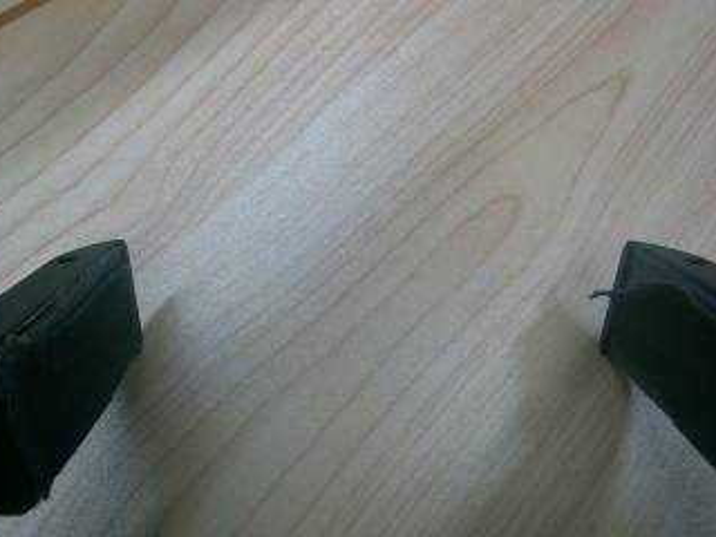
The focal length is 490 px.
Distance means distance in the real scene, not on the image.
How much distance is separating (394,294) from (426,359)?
15mm

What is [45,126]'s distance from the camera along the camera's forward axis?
0.11 meters

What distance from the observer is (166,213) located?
0.11 metres

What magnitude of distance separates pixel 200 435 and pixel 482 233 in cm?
7.1

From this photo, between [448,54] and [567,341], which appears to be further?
[448,54]

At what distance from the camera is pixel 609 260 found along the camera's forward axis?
4.18 inches

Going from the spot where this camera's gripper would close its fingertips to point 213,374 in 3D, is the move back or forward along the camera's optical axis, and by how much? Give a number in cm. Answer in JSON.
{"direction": "back", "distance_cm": 1.9}

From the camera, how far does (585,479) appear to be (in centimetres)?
8.9

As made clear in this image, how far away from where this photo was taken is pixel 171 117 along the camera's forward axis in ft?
0.38

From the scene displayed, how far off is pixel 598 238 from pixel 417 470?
63mm

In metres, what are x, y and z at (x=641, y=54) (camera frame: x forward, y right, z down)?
(0.130, 0.074, -0.056)

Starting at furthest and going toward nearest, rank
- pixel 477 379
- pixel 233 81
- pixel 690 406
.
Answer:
pixel 233 81
pixel 477 379
pixel 690 406

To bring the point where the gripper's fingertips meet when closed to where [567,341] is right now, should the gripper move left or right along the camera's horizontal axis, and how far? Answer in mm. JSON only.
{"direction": "right", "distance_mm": 37}

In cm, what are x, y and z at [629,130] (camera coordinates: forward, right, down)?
(12.0, 6.6, -3.3)

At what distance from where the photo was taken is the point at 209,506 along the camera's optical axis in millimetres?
84

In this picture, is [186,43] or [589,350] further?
[186,43]

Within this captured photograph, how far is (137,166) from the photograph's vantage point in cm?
11.0

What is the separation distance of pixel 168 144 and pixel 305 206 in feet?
0.12

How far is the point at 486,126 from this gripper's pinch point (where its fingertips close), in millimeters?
46

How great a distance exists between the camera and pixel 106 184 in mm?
108

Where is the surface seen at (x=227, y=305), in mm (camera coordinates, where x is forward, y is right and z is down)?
(98, -27, 8)

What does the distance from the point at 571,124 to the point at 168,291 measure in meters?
0.10

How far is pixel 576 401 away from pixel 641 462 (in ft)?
0.05

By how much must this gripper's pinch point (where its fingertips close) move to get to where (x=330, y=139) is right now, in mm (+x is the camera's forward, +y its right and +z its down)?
(3, -11, -33)

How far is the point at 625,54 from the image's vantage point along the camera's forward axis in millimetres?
130

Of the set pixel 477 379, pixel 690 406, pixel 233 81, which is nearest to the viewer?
pixel 690 406
